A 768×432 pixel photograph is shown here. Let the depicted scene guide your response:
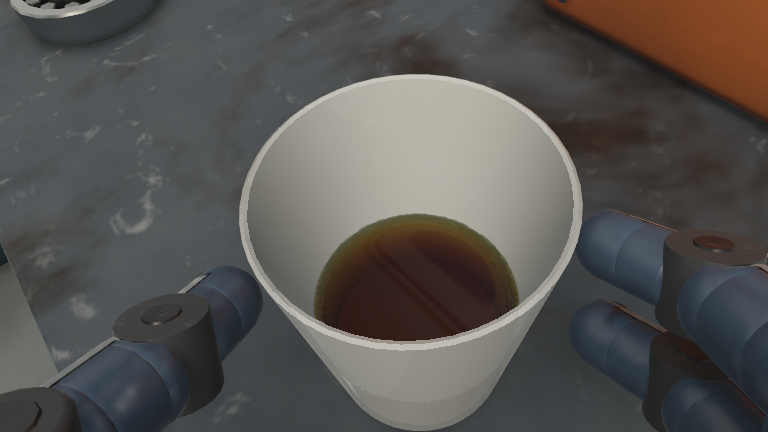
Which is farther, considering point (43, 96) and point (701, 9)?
point (43, 96)

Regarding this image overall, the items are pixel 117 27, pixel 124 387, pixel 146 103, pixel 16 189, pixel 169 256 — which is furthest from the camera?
pixel 117 27

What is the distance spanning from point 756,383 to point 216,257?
0.162m

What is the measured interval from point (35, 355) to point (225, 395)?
122.6 centimetres

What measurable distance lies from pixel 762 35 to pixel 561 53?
7.6 centimetres

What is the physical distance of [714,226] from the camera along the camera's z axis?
0.181 metres

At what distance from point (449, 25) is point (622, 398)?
182 millimetres

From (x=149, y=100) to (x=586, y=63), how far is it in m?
0.197

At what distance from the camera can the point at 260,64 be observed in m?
0.250

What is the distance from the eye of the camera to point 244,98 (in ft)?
0.779

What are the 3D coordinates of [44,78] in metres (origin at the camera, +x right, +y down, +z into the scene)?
(-0.166, -0.067, 0.258)

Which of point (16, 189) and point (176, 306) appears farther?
point (16, 189)

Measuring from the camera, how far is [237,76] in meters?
0.247

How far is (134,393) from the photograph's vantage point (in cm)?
8.8

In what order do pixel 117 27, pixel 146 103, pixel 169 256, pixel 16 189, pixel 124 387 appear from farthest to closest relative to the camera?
pixel 117 27 → pixel 146 103 → pixel 16 189 → pixel 169 256 → pixel 124 387

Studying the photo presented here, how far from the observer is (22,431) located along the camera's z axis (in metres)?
0.073

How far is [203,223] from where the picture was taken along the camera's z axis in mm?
199

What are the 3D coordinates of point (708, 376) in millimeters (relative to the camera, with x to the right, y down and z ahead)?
(60, 30, 97)

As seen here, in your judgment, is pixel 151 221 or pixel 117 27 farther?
pixel 117 27

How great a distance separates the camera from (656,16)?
20.9 centimetres

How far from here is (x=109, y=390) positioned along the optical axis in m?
0.086

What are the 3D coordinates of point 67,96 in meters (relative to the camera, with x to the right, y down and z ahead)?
(-0.149, -0.056, 0.248)
